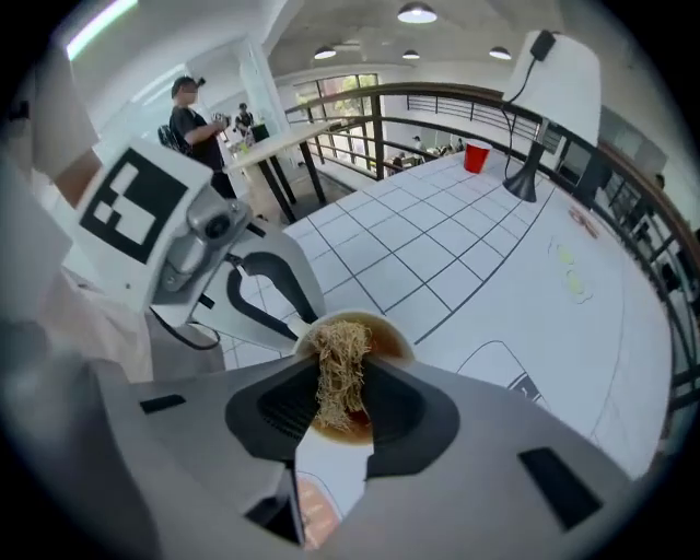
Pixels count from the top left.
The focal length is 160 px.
Q: How far are the spot at (476, 163) and the cup near (392, 331) from each other?
1. 49.1 cm 2. 13.5 cm 3. 7.1 cm 4. 25.8 cm
A: 1
Q: Guess how far the cup near (392, 331) is from the lens.
1. 11.5 cm 2. 20.3 cm
A: 1
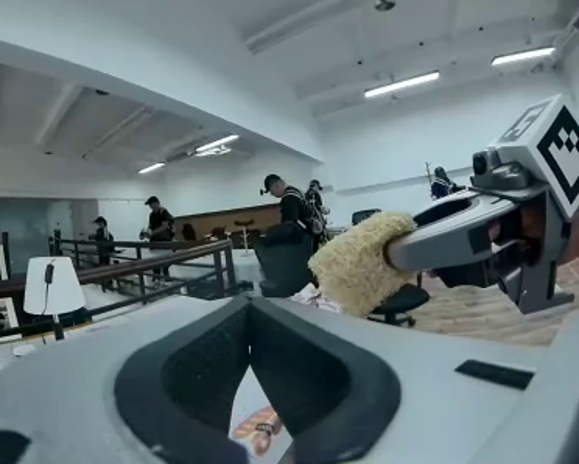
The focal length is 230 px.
Q: How far are the brush near (360, 262) and the spot at (159, 28) from each other?
1. 434.6 cm 2. 225.0 cm
A: 2
Q: Guess how far the spot at (301, 58) is from the lens.
1. 312.1 cm 2. 185.2 cm
A: 1
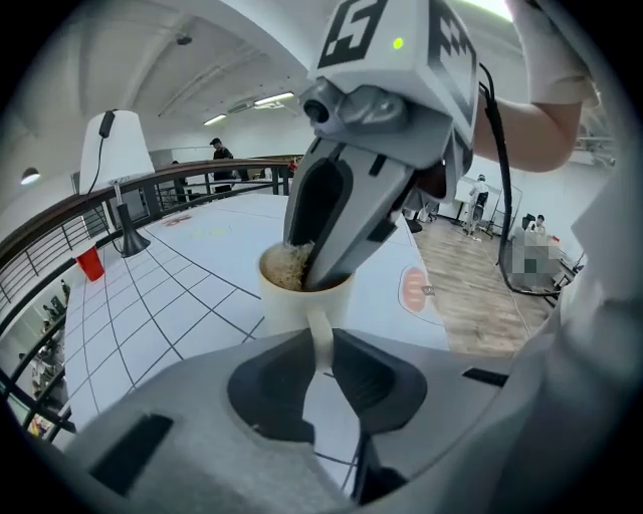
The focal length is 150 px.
Q: How far are the cup near (296, 298) and the spot at (244, 203) from each other?
1. 76.0 cm 2. 38.7 cm
A: 1
Q: Guess how far the spot at (244, 203) is from the lens.
1. 70.0 cm 2. 40.0 cm
A: 1
